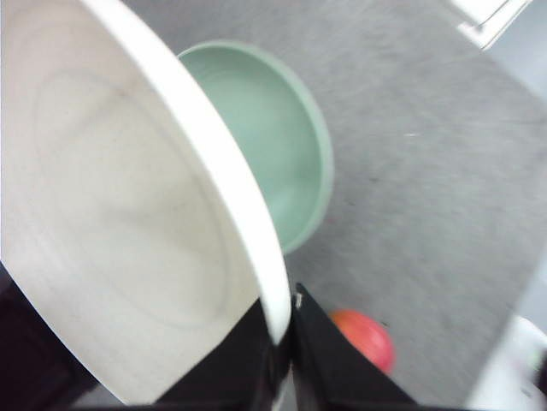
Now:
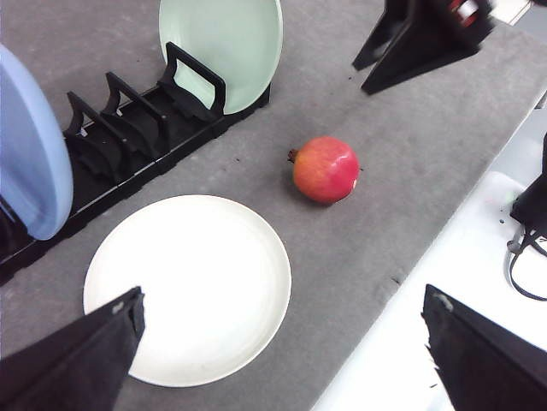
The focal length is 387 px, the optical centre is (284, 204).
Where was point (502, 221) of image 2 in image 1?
[529, 394]
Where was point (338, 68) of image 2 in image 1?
[355, 162]
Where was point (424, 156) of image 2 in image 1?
[451, 300]
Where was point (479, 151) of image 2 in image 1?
[507, 291]
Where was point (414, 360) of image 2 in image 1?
out of view
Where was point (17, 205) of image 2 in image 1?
out of view
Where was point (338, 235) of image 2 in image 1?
out of view
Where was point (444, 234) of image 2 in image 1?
out of view
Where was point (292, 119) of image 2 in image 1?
[302, 245]
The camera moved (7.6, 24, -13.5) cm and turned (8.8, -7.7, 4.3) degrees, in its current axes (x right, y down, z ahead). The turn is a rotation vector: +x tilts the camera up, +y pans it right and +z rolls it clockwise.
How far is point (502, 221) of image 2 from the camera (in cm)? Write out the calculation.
Same point in image 1: (529, 394)
Lens distortion: small
With the camera's turn undone = (529, 394) rotated by (-8.8, 7.7, -4.3) degrees = (659, 476)
Disparity in y = 476 - 221 = 255 px
Pixels from centre = 476 - 204 = 272 px
Depth = (focal length * move down - pixels from centre * move ahead) / disparity = (387 * 24 - 272 * (-13.5)) / 255 = (9288 - (-3672)) / 255 = 12960 / 255 = 50.8 cm
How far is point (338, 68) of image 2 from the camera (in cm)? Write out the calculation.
Same point in image 1: (355, 162)
Lens distortion: small
With the camera's turn undone = (355, 162) rotated by (-8.8, 7.7, -4.3) degrees = (409, 214)
Disparity in y = 214 - 68 = 146 px
Pixels from centre = 214 - 204 = 10 px
Depth = (focal length * move down - pixels from centre * move ahead) / disparity = (387 * 24 - 10 * (-13.5)) / 146 = (9288 - (-135)) / 146 = 9423 / 146 = 64.5 cm
